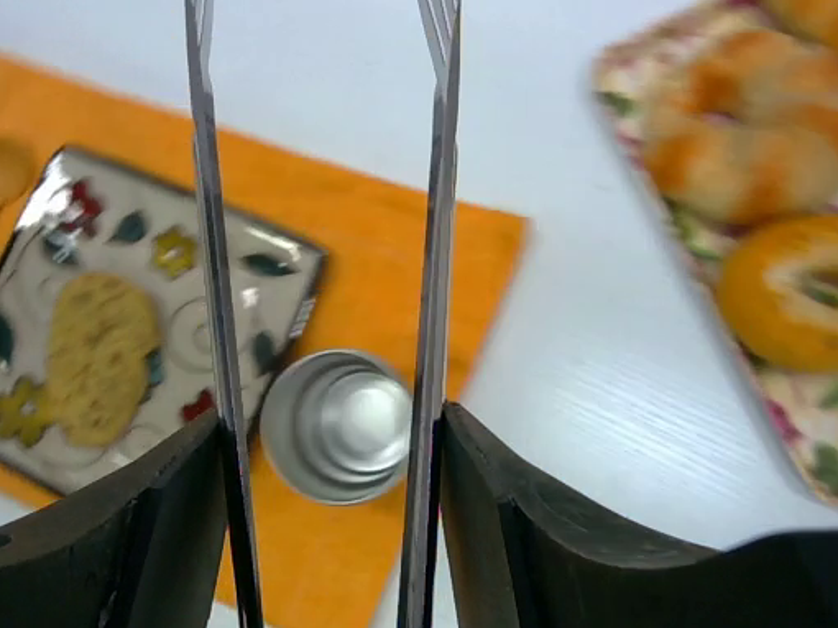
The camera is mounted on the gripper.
Input: Check whether the bagel near (799, 288) lies right of the TCP. True or false?
Output: true
Input: What is the distance that the fingertips are from the floral tray near (97, 214), in cm?
Output: 34.8 cm
Input: would 9 cm of forward travel leave the gripper short of the bagel near (799, 288)
True or false?
Output: true
